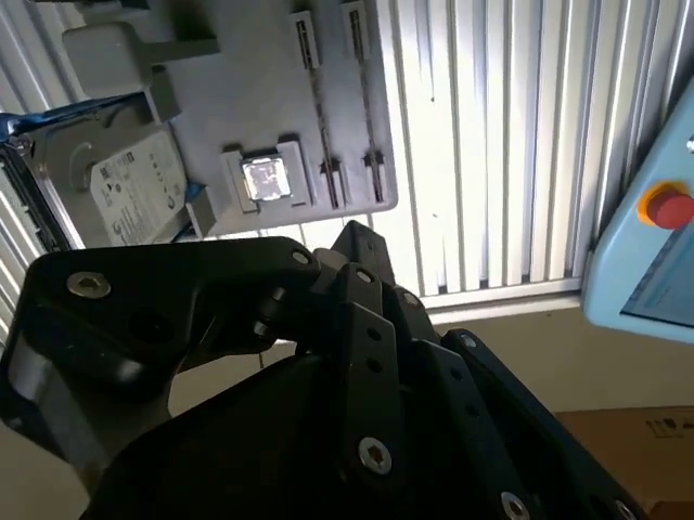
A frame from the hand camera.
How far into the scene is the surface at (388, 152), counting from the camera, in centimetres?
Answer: approximately 34 centimetres
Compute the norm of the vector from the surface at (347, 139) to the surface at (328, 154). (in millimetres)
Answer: approximately 20 millimetres
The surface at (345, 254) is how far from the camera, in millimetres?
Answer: approximately 144 millimetres
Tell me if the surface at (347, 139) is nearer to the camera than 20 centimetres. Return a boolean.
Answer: false
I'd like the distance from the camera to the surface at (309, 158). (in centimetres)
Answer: approximately 35 centimetres
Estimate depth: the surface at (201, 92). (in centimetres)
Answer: approximately 32 centimetres
